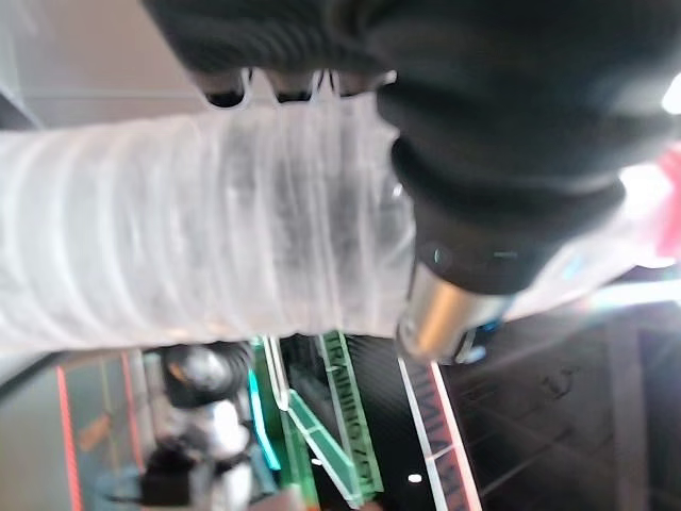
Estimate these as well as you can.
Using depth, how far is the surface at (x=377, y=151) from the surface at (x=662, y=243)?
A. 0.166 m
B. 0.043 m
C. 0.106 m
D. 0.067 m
C.
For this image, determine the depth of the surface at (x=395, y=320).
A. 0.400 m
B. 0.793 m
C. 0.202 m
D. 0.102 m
D.
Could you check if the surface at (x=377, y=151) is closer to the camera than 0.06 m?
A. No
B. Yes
A.
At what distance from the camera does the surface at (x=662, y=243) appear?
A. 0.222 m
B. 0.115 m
B.
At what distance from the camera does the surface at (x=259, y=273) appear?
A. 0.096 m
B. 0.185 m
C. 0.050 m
A.
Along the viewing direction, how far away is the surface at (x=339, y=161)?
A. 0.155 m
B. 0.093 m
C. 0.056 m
B.
